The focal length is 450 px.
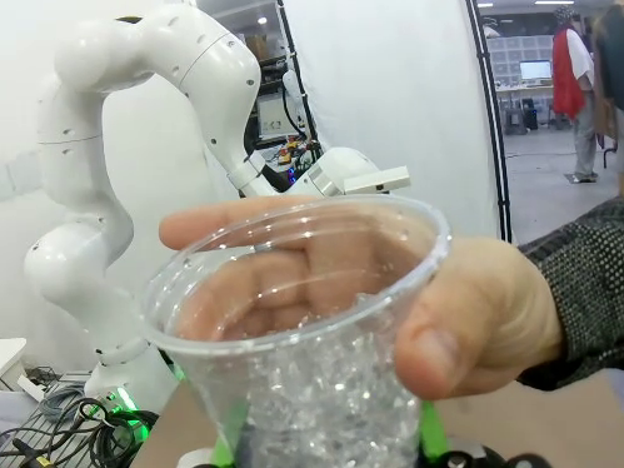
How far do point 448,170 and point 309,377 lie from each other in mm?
2248

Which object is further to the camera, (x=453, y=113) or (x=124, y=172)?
(x=453, y=113)

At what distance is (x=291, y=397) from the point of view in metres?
0.081

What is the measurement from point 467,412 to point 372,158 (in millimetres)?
1848

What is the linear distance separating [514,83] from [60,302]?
638.0 cm

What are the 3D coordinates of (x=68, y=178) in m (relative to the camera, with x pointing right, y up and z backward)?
(-0.373, 0.092, -0.614)

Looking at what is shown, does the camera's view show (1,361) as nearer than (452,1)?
Yes

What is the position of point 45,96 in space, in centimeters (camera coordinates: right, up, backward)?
(-38.9, 21.1, -55.7)

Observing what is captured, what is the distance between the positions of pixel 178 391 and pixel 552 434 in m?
0.505

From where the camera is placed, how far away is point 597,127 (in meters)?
3.698

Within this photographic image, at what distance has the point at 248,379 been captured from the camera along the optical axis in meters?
0.080

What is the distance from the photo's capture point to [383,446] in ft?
0.293

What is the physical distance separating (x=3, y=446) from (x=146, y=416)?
0.366 metres

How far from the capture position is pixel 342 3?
1955 millimetres

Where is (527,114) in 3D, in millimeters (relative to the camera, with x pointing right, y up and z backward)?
(3082, 1763, -5768)

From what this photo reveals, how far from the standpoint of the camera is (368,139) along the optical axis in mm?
2177

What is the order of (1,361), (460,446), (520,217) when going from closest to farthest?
(460,446), (1,361), (520,217)

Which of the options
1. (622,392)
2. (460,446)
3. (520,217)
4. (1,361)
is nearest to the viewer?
(460,446)

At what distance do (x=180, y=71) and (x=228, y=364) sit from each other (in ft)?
1.836

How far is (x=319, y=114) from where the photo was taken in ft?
7.079

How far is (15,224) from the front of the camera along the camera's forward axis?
1.961 metres

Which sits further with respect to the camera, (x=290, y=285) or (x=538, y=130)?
(x=538, y=130)

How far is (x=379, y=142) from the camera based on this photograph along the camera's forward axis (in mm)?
2174
